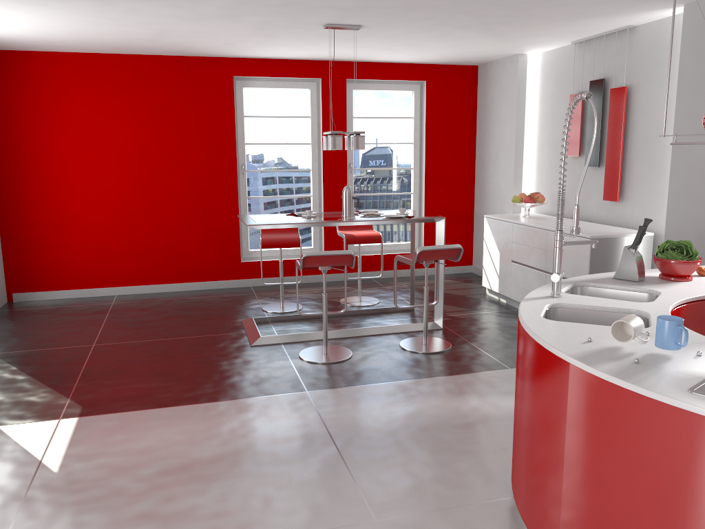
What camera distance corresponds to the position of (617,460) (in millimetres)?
1853

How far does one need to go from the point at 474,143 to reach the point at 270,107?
102 inches

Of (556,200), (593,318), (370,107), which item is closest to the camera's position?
(593,318)

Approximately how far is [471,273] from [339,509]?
18.1ft

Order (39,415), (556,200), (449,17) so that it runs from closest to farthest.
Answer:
(39,415), (449,17), (556,200)

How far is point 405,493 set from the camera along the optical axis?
2.82 m

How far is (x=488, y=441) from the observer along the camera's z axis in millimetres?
3318

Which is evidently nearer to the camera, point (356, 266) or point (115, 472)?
point (115, 472)

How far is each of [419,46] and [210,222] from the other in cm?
299

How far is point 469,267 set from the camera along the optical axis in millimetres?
7963

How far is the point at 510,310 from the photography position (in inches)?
238

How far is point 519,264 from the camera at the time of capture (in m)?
5.97

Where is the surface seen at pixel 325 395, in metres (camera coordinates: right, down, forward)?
(-0.18, 0.85, 3.97)

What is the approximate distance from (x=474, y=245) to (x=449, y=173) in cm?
99

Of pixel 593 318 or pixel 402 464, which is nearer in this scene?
pixel 593 318

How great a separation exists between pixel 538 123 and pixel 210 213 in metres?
3.81

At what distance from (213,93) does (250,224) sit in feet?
8.60

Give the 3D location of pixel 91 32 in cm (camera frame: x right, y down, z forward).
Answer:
(-226, -202, 530)

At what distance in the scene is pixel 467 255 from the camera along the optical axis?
795 centimetres

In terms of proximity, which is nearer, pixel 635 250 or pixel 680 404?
pixel 680 404

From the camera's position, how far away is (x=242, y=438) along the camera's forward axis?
3.38 metres

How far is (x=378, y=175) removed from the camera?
7570 millimetres

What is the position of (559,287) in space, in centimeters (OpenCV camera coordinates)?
(96, 11, 283)
